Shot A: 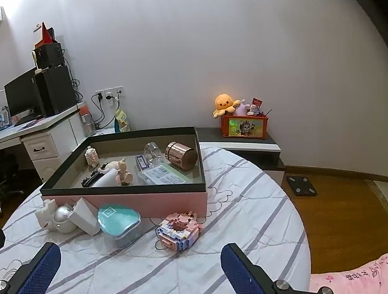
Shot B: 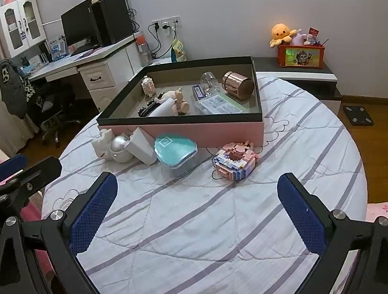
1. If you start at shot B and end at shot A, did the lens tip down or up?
Up
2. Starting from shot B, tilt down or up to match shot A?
Up
